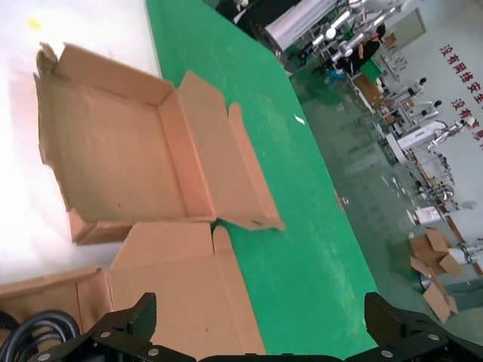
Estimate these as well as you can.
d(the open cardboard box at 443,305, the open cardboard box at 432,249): 56 centimetres
